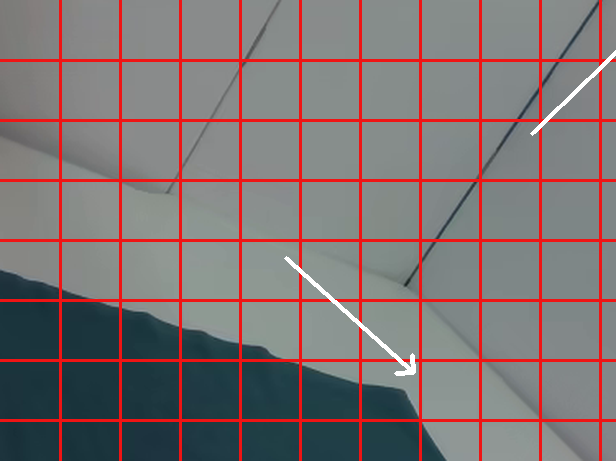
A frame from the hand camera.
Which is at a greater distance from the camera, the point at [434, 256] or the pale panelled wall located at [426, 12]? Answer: the point at [434, 256]
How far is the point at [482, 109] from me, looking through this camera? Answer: 47.5 in
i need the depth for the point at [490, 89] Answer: 47.1 in
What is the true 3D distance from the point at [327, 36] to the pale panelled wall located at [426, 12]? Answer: 4.7 in
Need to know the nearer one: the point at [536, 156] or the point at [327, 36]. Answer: the point at [327, 36]
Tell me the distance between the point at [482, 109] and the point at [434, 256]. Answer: 7.9 in
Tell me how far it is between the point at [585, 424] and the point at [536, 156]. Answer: 12.9 in
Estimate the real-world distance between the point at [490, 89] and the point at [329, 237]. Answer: 10.2 in
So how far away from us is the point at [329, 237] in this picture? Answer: 47.0 in
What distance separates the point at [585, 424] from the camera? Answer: 42.4 in
